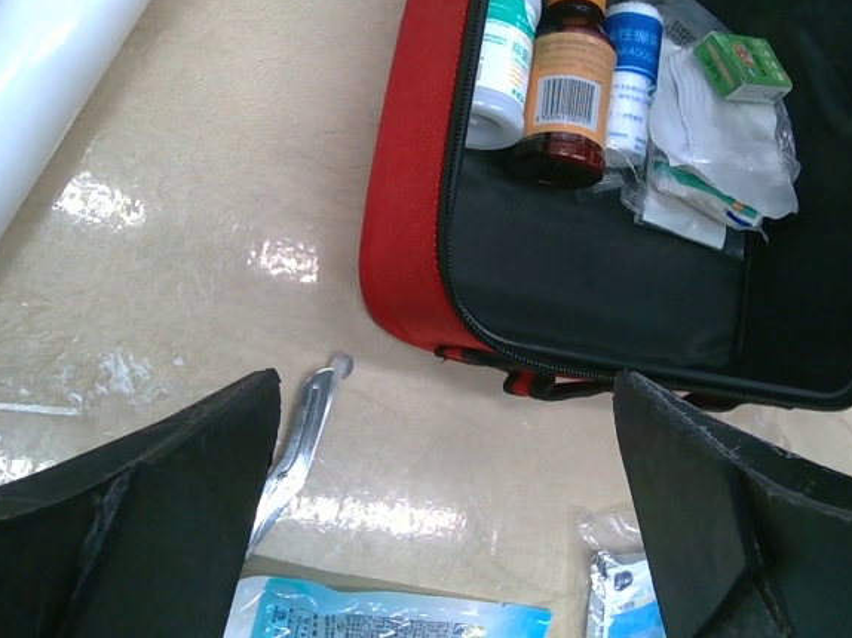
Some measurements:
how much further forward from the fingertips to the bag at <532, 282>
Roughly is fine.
around 11 centimeters
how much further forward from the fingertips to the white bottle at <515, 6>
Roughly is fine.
around 16 centimeters
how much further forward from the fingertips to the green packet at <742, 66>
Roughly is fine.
around 21 centimeters
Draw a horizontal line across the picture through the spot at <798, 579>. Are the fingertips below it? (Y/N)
N
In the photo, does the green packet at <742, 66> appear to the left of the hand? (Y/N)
N
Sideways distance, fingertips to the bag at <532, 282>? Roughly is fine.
right: 4 centimeters
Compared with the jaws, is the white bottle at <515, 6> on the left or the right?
right
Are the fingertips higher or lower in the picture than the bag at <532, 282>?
lower
